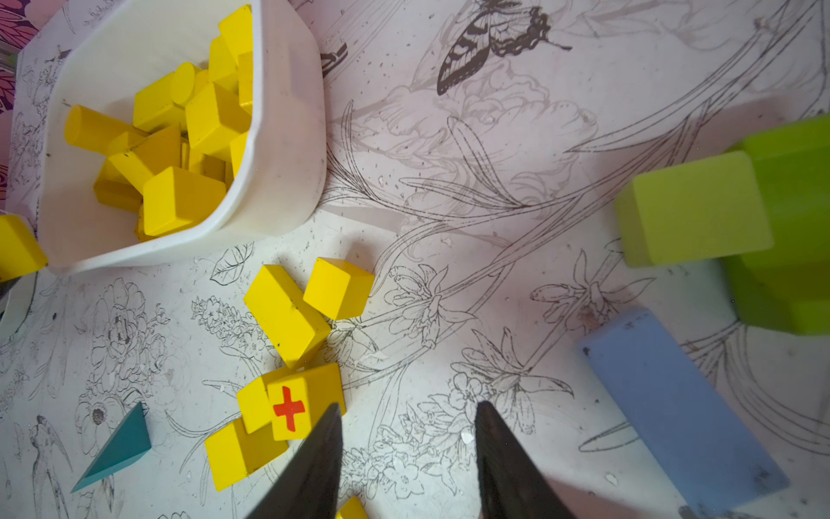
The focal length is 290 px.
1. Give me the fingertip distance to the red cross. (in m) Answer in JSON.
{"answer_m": 0.092}
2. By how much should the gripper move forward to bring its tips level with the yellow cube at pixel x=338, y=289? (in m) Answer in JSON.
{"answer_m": 0.067}
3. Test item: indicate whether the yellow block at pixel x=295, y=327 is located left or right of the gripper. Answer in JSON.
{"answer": "left"}
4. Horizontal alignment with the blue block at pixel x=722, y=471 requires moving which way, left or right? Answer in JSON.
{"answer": "right"}
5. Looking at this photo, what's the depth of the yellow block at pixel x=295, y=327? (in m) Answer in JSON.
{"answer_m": 0.178}
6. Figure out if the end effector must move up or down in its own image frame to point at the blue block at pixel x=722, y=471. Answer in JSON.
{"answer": "down"}
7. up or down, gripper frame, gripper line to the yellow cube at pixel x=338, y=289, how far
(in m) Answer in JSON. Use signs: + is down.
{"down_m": -0.004}
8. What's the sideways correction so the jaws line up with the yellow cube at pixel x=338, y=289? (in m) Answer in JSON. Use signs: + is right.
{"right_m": -0.037}
